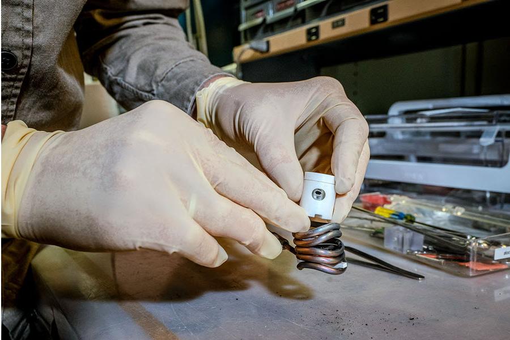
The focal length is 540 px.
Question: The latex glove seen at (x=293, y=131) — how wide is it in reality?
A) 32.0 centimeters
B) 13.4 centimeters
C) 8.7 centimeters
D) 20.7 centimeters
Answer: C)

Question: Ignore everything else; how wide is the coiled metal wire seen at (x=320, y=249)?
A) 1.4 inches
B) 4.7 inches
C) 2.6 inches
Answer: A)

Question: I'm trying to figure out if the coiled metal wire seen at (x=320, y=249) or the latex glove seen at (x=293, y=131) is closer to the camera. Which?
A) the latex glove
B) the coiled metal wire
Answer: B)

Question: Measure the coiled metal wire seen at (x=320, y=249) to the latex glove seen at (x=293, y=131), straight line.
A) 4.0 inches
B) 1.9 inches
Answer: A)

